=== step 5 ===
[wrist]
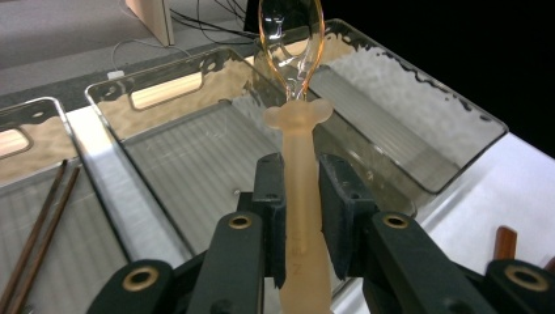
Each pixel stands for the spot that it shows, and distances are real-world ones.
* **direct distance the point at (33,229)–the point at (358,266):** 11 inches
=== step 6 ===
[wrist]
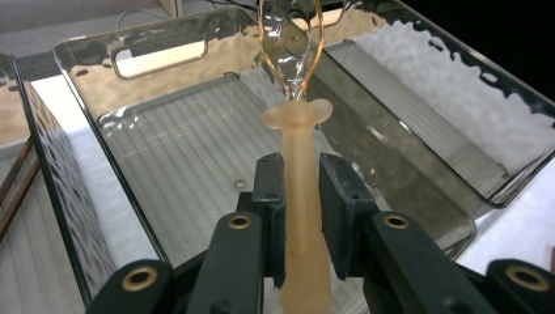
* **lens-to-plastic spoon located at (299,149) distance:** 4 inches
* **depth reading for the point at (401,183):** 8 inches
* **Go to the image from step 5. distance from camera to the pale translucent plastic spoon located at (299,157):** 4 inches
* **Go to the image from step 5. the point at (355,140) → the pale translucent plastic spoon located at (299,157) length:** 7 inches
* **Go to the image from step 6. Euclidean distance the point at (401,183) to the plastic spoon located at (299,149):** 5 inches
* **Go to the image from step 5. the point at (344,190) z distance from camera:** 3 inches
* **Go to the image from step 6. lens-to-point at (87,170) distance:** 9 inches
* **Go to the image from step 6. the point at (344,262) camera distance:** 3 inches
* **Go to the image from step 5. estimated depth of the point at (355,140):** 10 inches
